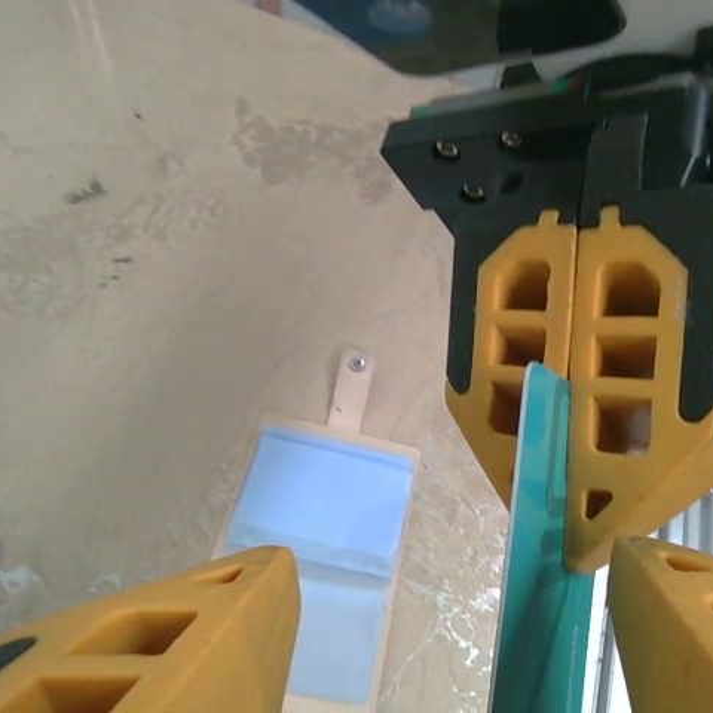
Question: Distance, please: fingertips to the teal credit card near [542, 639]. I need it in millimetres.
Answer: 23

